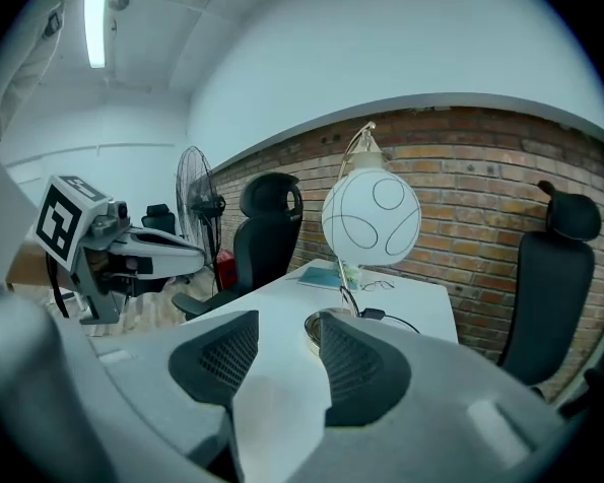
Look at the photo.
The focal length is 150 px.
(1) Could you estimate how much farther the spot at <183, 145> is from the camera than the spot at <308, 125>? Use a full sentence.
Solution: With the spot at <308, 125> set to zero depth, the spot at <183, 145> sits at 47.8 in.
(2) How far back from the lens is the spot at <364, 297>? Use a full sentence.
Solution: The spot at <364, 297> appears at a camera distance of 18.6 in.
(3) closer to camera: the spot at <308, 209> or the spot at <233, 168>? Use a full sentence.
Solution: The spot at <308, 209> and the spot at <233, 168> differ in depth, and the closer of them is the spot at <308, 209>.
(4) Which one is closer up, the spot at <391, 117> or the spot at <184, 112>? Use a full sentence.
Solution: Comparing the spot at <391, 117> with the spot at <184, 112>, the nearer to the camera is the spot at <391, 117>.
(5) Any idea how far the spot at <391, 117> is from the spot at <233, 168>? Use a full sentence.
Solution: The Euclidean distance from the spot at <391, 117> to the spot at <233, 168> measures 50.4 in.
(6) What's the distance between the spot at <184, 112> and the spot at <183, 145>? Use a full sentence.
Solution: Measured in 3D, the distance from the spot at <184, 112> to the spot at <183, 145> is 23.8 in.
